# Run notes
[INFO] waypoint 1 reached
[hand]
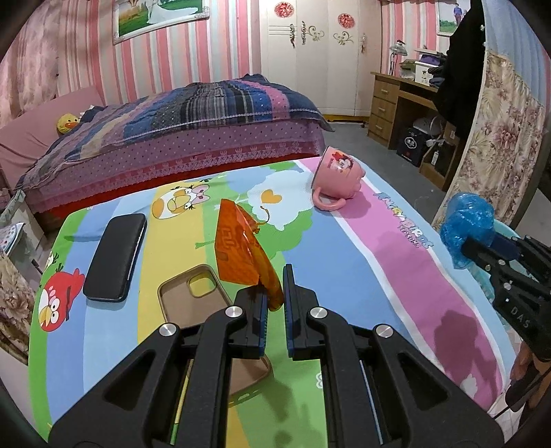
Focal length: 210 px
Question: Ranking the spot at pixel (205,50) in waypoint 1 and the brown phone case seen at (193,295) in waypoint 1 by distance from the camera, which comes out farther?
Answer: I think the spot at pixel (205,50) in waypoint 1.

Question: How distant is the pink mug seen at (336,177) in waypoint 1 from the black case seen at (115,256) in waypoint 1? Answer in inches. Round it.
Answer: Looks like 14 inches.

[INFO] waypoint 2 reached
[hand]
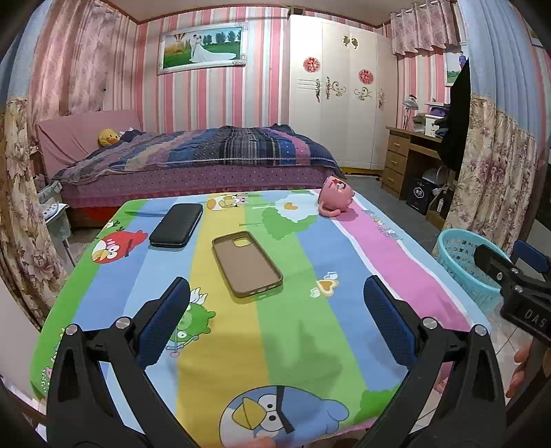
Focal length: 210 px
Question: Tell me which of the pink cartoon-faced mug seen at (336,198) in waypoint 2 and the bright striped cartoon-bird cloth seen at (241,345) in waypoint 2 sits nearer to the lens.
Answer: Should be the bright striped cartoon-bird cloth.

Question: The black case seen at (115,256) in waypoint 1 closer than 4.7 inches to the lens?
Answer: No.

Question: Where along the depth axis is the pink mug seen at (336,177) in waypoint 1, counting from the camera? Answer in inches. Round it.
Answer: Somewhere near 12 inches.

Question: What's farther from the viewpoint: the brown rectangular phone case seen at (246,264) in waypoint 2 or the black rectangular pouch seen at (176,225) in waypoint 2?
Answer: That would be the black rectangular pouch.

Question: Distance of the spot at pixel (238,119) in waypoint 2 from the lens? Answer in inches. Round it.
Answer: 111 inches, roughly.

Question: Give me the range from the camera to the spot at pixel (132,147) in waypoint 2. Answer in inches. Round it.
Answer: I'd say 59 inches.

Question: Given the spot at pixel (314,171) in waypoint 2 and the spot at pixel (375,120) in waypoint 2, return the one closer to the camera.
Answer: The spot at pixel (314,171) in waypoint 2, by the look of it.

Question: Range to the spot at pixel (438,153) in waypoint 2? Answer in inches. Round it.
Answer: Around 49 inches.

